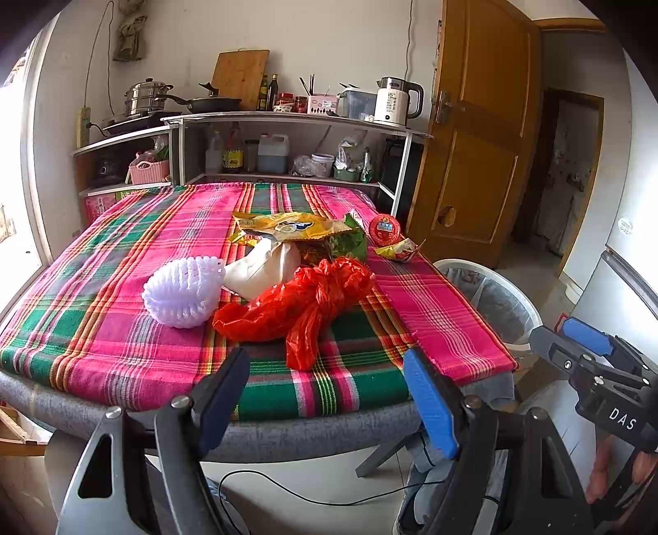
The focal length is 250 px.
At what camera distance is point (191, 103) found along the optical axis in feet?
2.687

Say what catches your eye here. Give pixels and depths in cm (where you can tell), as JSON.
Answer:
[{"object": "beige paper bag", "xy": [267, 268], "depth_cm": 22.6}, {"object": "red plastic bag", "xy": [296, 305], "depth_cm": 17.7}, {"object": "kettle", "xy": [397, 101], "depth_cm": 82.3}, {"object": "white foam fruit net", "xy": [185, 290]}, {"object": "cable", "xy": [304, 498]}, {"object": "red round cup", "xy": [385, 231], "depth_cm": 35.0}]

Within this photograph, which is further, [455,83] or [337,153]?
[337,153]

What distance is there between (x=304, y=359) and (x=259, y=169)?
1.299 meters

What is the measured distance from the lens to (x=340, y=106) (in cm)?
103.6

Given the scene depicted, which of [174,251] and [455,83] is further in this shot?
[455,83]

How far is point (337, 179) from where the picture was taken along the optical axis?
128.7 centimetres

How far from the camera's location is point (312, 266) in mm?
255

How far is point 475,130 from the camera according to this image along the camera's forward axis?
0.953m

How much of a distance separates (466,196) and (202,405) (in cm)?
146.6

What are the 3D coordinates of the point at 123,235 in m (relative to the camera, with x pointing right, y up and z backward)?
(-0.322, 0.077, -0.305)

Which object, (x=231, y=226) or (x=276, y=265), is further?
(x=231, y=226)

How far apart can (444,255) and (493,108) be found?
93.4 cm

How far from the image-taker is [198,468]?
4.6 cm

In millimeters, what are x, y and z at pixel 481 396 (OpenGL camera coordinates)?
(140, -102, -180)

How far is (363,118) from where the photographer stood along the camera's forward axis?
1053 mm

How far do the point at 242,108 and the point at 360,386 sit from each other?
1417 millimetres

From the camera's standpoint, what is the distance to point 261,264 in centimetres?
22.8
